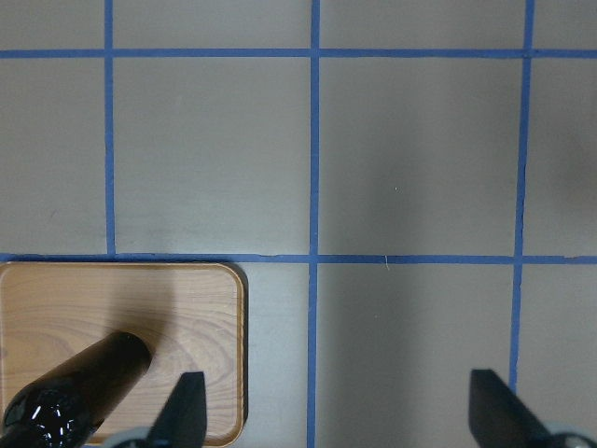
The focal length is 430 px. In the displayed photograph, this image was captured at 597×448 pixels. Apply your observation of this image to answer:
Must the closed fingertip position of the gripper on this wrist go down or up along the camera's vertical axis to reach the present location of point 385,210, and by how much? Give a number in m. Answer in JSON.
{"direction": "up", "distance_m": 0.074}

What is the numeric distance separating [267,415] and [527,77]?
0.509 metres

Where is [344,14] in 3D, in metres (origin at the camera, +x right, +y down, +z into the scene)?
(0.049, -0.242, 0.500)

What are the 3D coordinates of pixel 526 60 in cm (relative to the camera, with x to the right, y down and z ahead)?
(26.0, -18.9, 50.0)

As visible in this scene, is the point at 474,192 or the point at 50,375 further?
the point at 474,192

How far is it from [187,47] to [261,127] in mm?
127

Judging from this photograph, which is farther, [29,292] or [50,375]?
[29,292]

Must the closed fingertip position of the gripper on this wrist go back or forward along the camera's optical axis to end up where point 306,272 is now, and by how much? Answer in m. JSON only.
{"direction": "forward", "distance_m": 0.358}

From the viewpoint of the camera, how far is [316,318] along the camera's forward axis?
0.522 meters

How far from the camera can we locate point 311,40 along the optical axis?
1.649ft

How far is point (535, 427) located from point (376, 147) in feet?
1.384

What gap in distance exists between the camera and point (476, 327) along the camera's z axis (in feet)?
1.702

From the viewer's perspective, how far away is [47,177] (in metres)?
0.517

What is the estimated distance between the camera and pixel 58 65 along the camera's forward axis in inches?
20.01

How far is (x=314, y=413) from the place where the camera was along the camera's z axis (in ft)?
1.733

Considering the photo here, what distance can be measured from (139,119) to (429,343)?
437 millimetres

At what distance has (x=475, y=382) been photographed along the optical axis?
142 mm

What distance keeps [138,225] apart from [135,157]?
81 mm

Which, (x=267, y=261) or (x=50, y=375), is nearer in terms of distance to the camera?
(x=50, y=375)

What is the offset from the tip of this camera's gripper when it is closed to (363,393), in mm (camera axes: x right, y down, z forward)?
(62, 149, 366)

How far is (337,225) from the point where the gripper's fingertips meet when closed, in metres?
0.360

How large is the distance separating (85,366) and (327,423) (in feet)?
0.941

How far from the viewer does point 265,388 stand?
52.7 centimetres

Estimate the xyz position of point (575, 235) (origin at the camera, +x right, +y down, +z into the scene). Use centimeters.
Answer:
(32.3, 1.5, 51.1)

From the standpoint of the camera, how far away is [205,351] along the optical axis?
0.524 metres
